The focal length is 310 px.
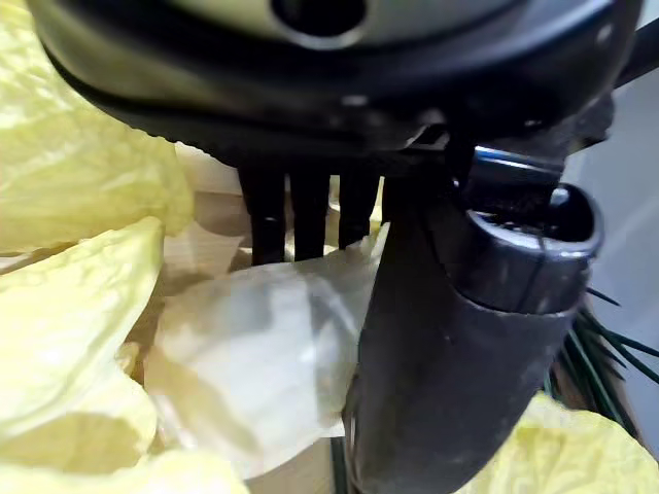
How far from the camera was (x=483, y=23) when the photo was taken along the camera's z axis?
3.5cm

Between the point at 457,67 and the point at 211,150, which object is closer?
the point at 457,67

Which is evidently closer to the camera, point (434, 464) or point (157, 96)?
point (157, 96)

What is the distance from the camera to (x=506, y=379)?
51mm

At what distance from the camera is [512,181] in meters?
0.047

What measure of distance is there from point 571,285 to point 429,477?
0.168 feet

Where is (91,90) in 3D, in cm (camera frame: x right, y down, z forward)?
(-3.8, -2.7, 4.7)

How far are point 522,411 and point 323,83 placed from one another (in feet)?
0.205

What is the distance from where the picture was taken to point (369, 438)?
0.243 feet

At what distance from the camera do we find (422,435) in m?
0.062

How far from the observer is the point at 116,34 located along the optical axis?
1.49 inches

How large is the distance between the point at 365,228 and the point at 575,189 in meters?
0.094

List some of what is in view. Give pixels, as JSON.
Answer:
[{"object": "cabbage", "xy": [258, 355]}]

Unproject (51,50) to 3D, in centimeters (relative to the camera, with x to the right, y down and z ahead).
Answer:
(-4.0, -3.0, 4.2)

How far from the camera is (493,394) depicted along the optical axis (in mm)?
53

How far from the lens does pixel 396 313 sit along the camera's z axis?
61 millimetres

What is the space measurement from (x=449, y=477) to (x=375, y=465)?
0.66 inches
